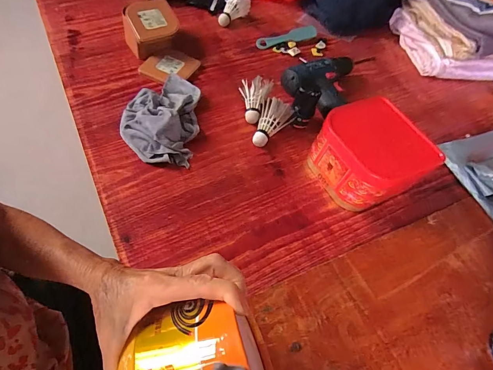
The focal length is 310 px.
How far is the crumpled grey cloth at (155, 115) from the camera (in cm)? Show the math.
Edge pixels: (173, 73), (173, 165)
Real size ≈ 16.6 cm
Apparent size = 165 - 73 = 92 px
Depth = focal length * real size / apparent size = 310 * 16.6 / 92 = 55.9 cm
